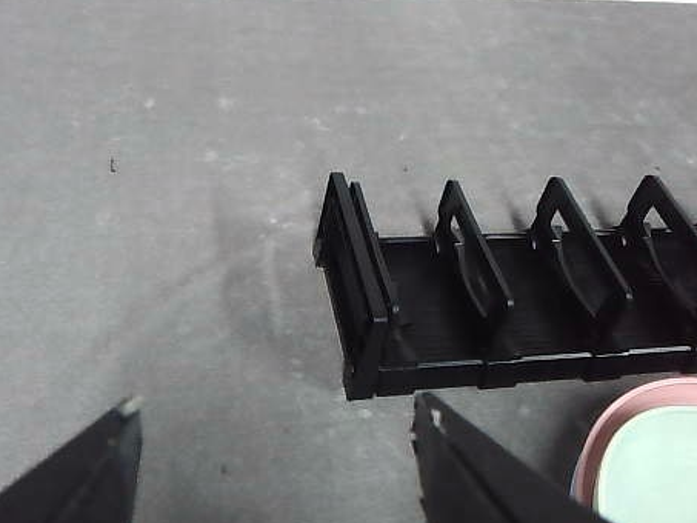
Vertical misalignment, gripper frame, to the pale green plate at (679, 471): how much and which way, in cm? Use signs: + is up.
-19.1
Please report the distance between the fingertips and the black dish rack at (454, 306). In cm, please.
36.4
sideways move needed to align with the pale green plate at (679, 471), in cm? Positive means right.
+23.0
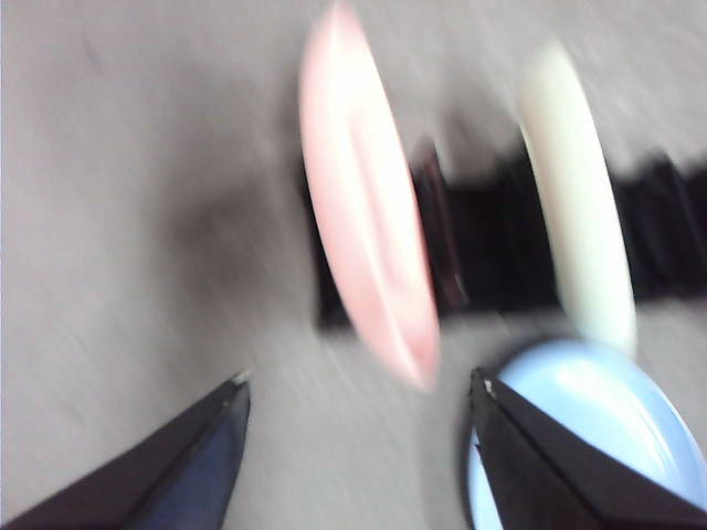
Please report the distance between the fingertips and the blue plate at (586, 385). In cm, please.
34.1
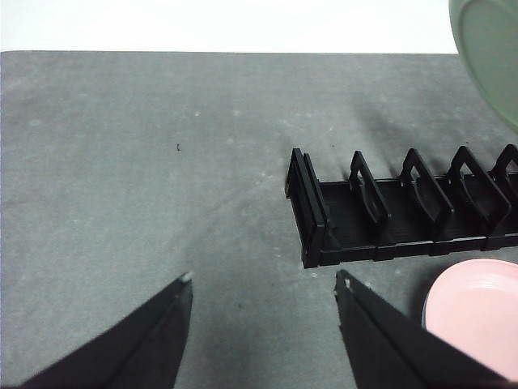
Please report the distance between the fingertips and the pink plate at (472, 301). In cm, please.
37.1
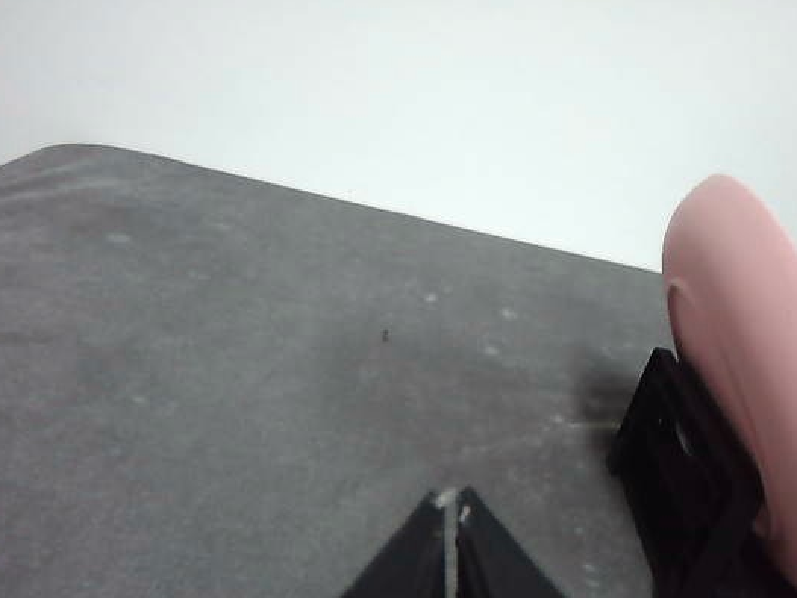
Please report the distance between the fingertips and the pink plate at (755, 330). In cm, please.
16.8
